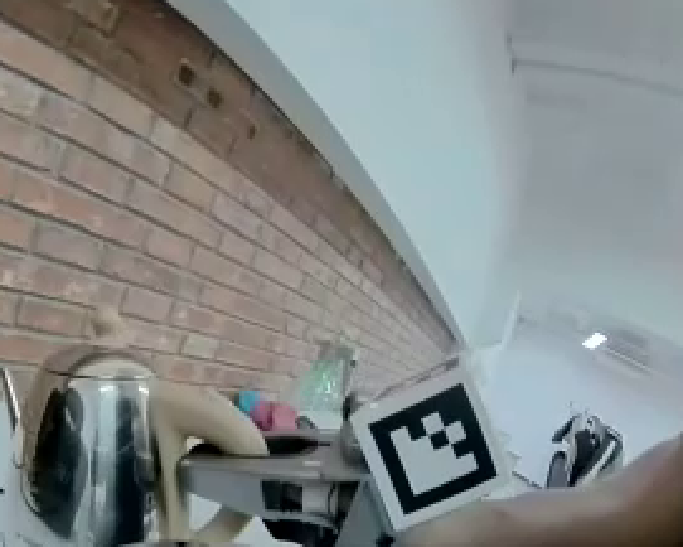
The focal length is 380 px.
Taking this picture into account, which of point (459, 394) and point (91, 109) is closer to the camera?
point (459, 394)

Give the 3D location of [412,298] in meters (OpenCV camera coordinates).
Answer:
(0.352, 0.121, 2.027)

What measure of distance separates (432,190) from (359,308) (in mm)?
492

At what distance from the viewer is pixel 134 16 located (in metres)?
0.508

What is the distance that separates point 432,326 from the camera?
261.5 centimetres

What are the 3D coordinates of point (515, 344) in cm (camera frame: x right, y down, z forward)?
(284.8, 103.7, 644.0)

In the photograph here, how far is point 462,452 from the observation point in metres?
0.189

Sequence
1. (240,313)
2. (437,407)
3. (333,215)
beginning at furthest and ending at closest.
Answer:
(333,215) → (240,313) → (437,407)

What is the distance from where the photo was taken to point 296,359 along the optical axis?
118.9cm

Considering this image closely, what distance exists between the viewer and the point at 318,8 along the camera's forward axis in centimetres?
69.0

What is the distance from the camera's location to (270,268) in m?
0.956

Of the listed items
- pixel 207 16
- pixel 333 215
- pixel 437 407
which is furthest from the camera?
pixel 333 215

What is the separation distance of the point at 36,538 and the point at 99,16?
2.188 feet

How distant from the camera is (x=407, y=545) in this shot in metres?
0.203

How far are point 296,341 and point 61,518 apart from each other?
1013 mm

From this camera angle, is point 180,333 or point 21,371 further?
point 180,333

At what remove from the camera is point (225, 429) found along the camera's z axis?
23.6cm

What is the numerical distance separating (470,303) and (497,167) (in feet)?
2.860

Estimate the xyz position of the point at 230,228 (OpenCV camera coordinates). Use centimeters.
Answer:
(-22.7, -10.1, 79.7)

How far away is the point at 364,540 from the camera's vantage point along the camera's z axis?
19.2 centimetres

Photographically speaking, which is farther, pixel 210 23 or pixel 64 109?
pixel 210 23

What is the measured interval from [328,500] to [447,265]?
5.690 feet

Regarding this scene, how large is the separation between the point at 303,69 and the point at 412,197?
0.659m
